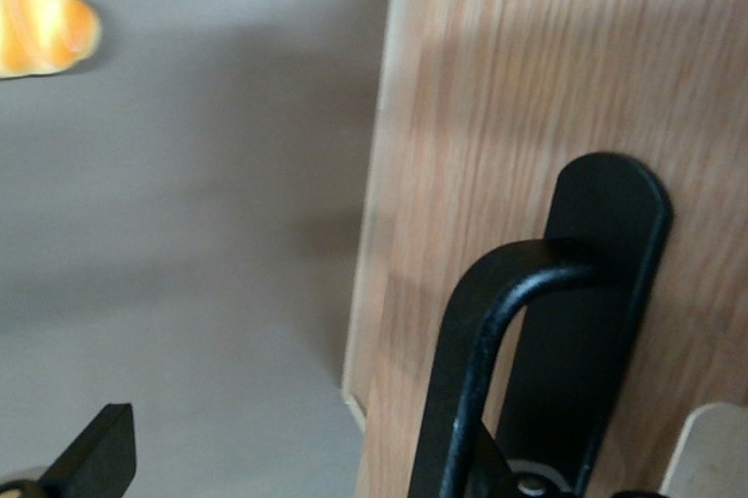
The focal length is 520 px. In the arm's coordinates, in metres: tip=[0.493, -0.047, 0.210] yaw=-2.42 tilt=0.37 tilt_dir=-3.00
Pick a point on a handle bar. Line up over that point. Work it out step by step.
Handle bar: pixel (472, 357)
Going straight down, the gripper lands at: (206, 192)
Offset right in the image ≈ 0.034 m
Offset up in the image ≈ 0.034 m (measured parallel to the ground, though from here the point appears below the landing spot)
Image right, in the arm's axes = (cos(yaw), sin(yaw)) = (cos(-2.42), sin(-2.42)) = (-0.751, -0.661)
Image up, in the arm's axes = (-sin(yaw), cos(yaw)) = (0.661, -0.751)
Move = offset right × image right + offset up × image up = 0.034 × (-0.751, -0.661) + 0.034 × (0.661, -0.751) = (-0.003, -0.048) m
Goal = tip + move = (0.493, -0.047) + (-0.003, -0.048) = (0.490, -0.095) m
Length of the move = √((-0.003)² + (-0.048)²) = 0.048 m
Already lined up (within 0.02 m)? 0.048 ≥ 0.02, so no
